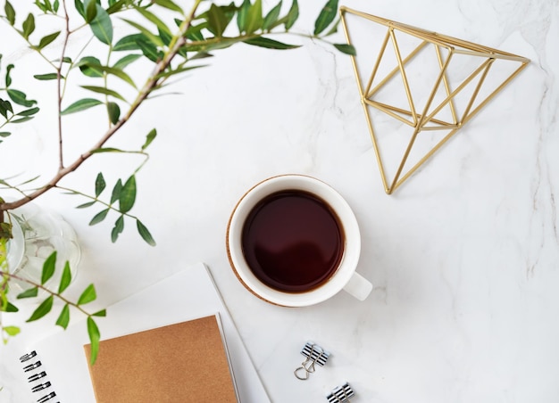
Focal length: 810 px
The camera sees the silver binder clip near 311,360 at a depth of 0.610 metres.
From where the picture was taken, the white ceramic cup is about 0.587 metres away.
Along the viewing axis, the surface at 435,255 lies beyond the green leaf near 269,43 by 0.175 metres.
